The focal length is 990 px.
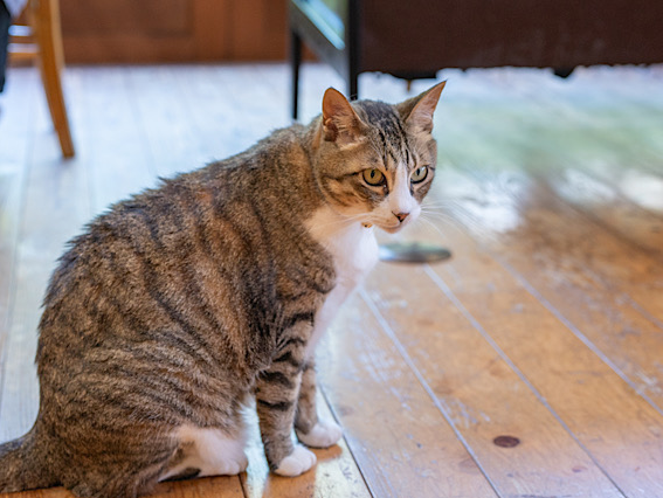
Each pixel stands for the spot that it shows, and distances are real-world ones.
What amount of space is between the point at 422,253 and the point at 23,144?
4.77ft

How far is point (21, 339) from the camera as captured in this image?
177 centimetres

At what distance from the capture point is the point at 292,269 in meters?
1.32

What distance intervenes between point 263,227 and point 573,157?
194 centimetres

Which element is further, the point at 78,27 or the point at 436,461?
the point at 78,27

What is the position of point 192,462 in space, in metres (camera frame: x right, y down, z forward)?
(-0.19, 0.29, 1.35)

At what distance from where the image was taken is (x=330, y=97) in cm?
127

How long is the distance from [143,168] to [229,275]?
1543 millimetres

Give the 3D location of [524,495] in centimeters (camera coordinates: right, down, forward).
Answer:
(26, 33, 137)

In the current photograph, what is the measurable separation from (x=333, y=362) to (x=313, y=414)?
10.7 inches

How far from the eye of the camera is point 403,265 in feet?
7.19

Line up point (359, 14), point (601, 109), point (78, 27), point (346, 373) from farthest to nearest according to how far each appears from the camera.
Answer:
1. point (78, 27)
2. point (601, 109)
3. point (359, 14)
4. point (346, 373)

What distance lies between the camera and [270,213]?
134cm

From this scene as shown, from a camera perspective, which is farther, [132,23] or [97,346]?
[132,23]

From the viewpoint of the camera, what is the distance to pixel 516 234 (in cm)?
240

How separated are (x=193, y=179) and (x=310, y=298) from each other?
9.7 inches

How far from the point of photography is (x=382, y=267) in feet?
7.12

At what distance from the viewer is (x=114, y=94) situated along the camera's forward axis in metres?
3.80

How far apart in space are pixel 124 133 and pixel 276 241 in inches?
78.6

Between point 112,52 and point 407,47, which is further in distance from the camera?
point 112,52

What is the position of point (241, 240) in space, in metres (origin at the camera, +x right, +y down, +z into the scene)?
(-0.12, -0.01, 1.33)

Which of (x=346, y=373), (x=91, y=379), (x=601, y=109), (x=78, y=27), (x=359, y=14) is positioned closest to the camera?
(x=91, y=379)

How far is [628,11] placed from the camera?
8.12 feet
